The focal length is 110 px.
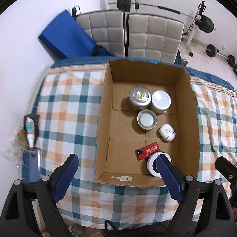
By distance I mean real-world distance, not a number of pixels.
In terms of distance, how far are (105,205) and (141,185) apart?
0.17 m

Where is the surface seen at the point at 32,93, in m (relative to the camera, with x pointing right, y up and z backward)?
(-0.456, 0.137, -0.456)

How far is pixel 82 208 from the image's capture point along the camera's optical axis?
0.28 metres

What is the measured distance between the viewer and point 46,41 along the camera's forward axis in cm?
41.6

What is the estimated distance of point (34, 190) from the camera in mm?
53

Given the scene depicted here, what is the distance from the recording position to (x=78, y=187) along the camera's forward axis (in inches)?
11.72

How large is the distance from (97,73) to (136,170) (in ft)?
1.25

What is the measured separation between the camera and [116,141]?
34.1cm

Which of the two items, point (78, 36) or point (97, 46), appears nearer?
point (78, 36)

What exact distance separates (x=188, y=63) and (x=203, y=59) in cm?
51.2

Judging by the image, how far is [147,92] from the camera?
0.33 metres

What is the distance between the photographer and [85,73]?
0.43 meters

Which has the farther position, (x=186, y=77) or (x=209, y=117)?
(x=209, y=117)

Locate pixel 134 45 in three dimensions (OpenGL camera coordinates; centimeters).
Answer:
(11.5, 53.4, -68.5)

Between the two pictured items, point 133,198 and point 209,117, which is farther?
point 209,117

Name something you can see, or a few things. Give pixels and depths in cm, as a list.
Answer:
- box (100, 116): 26.0 cm

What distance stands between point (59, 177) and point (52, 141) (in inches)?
13.09

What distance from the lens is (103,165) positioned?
0.28 metres
